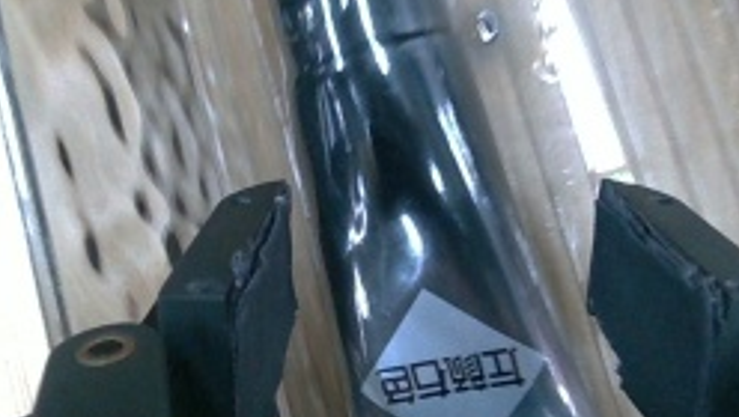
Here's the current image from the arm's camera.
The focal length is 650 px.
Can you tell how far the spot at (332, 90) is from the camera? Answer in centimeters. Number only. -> 12.8
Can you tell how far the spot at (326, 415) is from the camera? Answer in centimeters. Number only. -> 16.2
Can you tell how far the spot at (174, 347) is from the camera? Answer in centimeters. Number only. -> 7.2
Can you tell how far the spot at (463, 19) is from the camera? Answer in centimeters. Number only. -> 15.9
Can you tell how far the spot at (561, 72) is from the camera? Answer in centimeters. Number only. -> 15.4
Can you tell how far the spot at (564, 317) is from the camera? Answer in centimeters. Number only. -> 15.2
